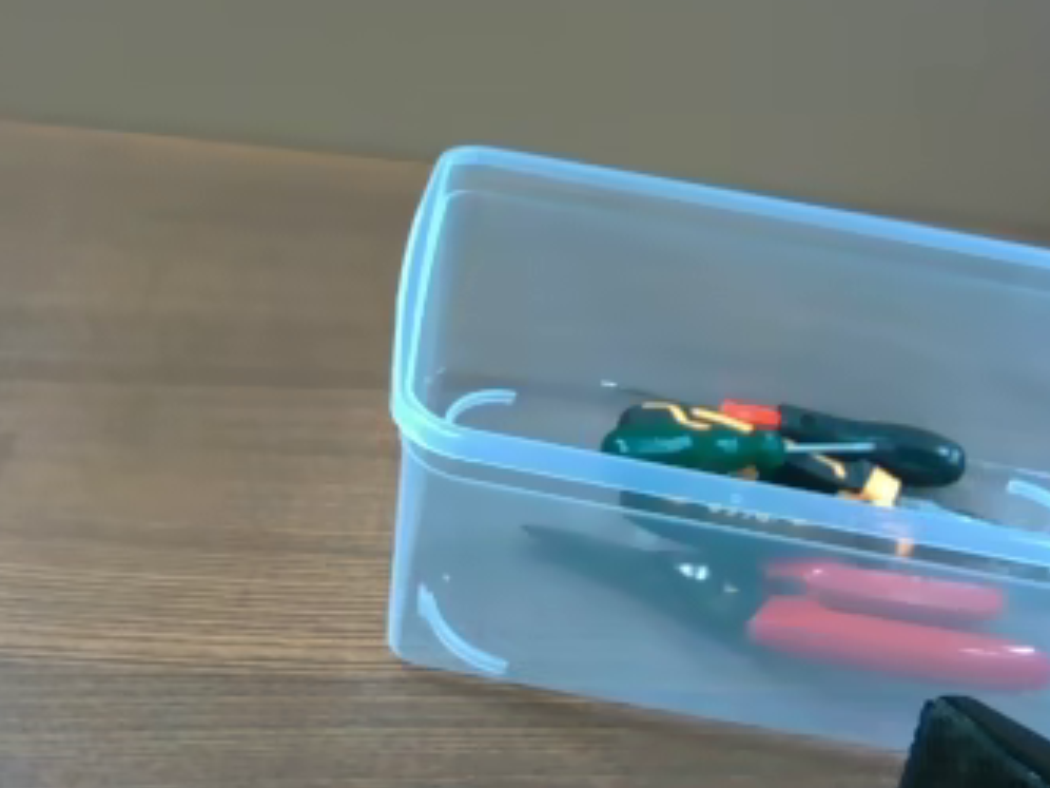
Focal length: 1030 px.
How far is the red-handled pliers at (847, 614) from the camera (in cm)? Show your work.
True size ≈ 12.5 cm
Opposite edges: (574, 569), (1032, 645)
Size in the image = sqrt((1032 - 574)^2 + (645 - 569)^2) = 464 px
Depth = focal length * true size / size in the image = 1030 * 12.5 / 464 = 27.7 cm
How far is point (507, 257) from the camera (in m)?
0.395
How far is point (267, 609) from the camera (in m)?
0.315
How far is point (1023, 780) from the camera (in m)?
0.077
